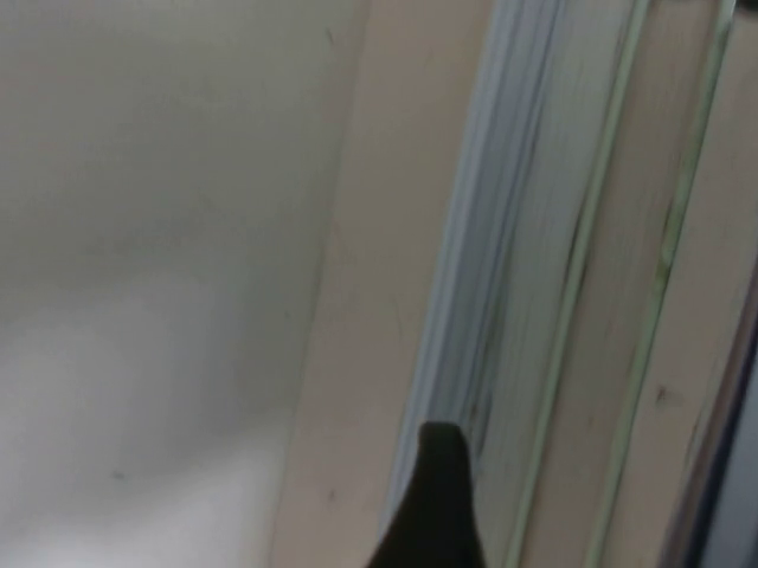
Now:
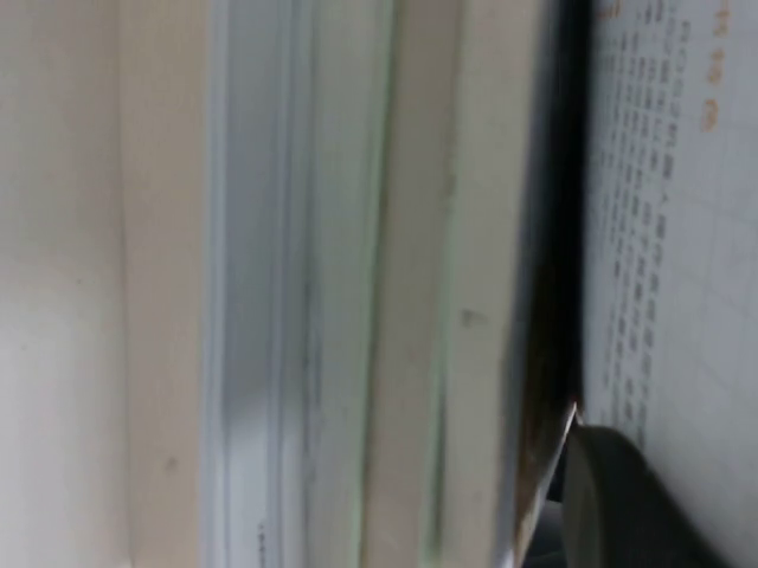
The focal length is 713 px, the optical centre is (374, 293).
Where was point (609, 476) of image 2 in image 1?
on the gripper
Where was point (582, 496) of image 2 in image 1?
on the gripper
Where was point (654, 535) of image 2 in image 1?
on the gripper
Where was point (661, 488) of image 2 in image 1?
on the gripper
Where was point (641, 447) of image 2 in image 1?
on the gripper
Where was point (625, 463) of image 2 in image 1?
on the gripper
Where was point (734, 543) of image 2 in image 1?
on the gripper
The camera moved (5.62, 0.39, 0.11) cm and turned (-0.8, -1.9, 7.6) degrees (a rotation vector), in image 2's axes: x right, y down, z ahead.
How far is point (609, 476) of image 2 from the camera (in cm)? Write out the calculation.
Match in image 1: it moves with the camera, so can't triangulate
Depth by eye ≈ 9.2 cm
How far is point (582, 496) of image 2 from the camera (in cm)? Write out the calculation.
Match in image 1: it moves with the camera, so can't triangulate
Depth by eye ≈ 9.9 cm
